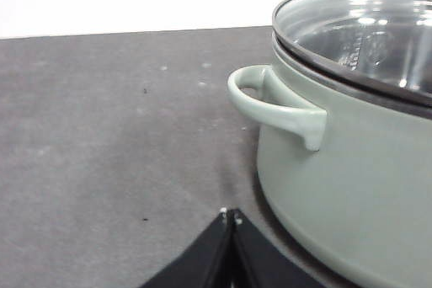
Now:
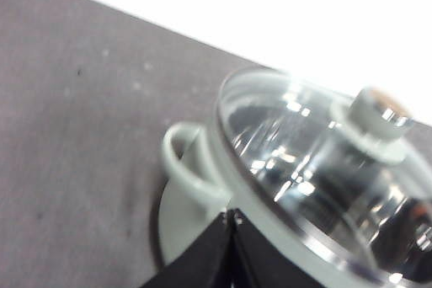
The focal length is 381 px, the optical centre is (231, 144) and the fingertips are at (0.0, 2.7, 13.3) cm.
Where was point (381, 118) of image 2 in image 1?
out of view
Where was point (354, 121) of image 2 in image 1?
out of view
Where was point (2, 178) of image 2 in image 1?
[101, 197]
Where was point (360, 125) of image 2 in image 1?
out of view
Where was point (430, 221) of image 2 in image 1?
out of view
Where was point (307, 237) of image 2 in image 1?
out of view
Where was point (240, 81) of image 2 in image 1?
[292, 9]
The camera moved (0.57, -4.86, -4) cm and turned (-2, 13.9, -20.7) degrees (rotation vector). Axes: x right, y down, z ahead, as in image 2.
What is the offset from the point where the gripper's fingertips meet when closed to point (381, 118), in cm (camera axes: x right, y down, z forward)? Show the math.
In image 1: out of view, so can't triangulate
Estimated depth ≈ 27.5 cm
Right of the camera = (x − centre x) × depth ÷ focal length = (381 − 231) × 27.5 ÷ 381 = 10.8 cm
Down from the camera = (y − centre y) × depth ÷ focal length = (118 − 144) × 27.5 ÷ 381 = -1.9 cm
From the fingertips = (right, down, depth) − fingertips = (10.8, -1.9, 27.5) − (0.0, 2.7, 13.3) = (10.8, -4.6, 14.2) cm
Would closing now pinch that exact spot? no
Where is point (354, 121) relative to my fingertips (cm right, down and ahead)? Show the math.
In image 1: out of view, so can't triangulate
Estimated depth ≈ 29.2 cm
Right of the camera = (x − centre x) × depth ÷ focal length = (354 − 231) × 29.2 ÷ 381 = 9.4 cm
Down from the camera = (y − centre y) × depth ÷ focal length = (121 − 144) × 29.2 ÷ 381 = -1.8 cm
From the fingertips = (right, down, depth) − fingertips = (9.4, -1.8, 29.2) − (0.0, 2.7, 13.3) = (9.4, -4.5, 15.9) cm
Would closing now pinch that exact spot? no
